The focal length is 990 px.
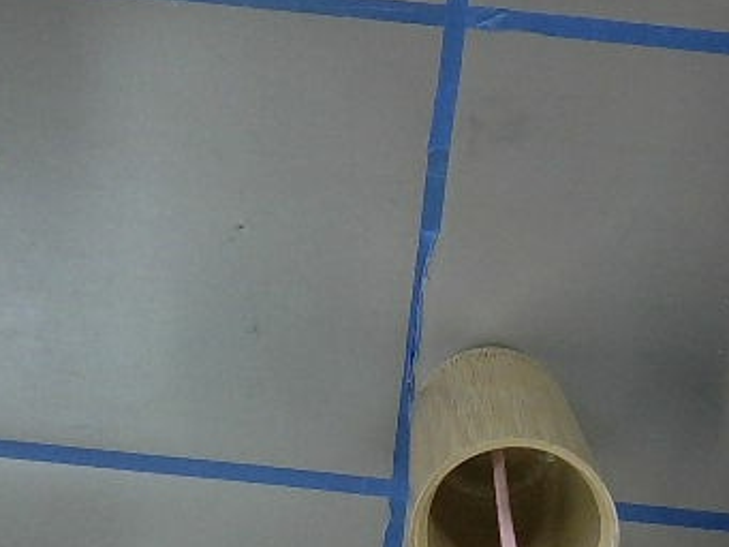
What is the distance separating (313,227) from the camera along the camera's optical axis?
488mm

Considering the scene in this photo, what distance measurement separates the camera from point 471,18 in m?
0.46

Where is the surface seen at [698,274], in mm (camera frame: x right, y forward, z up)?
(163, 482, -1)

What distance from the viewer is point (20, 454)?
0.52 meters

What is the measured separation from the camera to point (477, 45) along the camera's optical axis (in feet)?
1.53

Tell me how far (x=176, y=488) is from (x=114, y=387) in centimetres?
6.2

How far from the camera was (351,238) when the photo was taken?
0.49 meters

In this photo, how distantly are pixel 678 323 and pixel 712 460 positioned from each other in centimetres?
7.5

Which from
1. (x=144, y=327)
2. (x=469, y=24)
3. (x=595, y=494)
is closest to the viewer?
(x=595, y=494)

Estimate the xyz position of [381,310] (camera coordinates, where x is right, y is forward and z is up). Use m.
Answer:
(0.009, 0.494, -0.019)

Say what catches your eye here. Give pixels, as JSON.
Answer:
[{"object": "bamboo cylinder", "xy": [524, 518]}]

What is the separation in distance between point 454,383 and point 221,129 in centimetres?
16.5

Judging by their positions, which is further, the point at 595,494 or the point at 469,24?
the point at 469,24

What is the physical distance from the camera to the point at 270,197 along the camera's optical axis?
48.6 centimetres

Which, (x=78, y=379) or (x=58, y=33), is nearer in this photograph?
(x=58, y=33)

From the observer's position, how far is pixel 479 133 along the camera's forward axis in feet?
1.56

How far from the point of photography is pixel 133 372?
1.668 feet

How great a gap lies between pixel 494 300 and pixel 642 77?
126 mm
